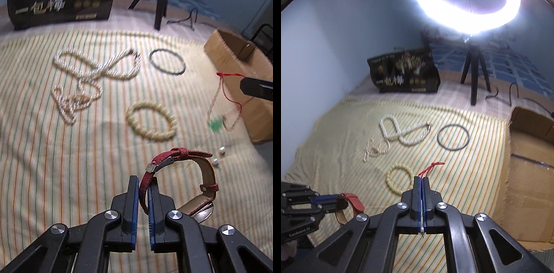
Please report how much more distance separates the camera from the red watch @ (185, 173) than from the spot at pixel (67, 220). I need it in centimeters.
approx. 5.0 cm
The spot at pixel (257, 227) is less than 13 cm from camera, true? Answer yes or no.
no
What's the length of the vector from the red watch @ (185, 173) to the spot at pixel (165, 218), in centimeters?
approx. 13.1 cm
From this vantage point, how far off is the spot at pixel (100, 201), in centimeters?
approx. 16.4 cm
am i right that the spot at pixel (165, 218) is further from camera than the spot at pixel (26, 77)
Answer yes or no.
no
Say the depth of the spot at pixel (265, 48). I need it in centimeters.
approx. 162.5 cm
Could you estimate how far the spot at pixel (74, 113) is from the camera, in centimeters?
approx. 20.1 cm
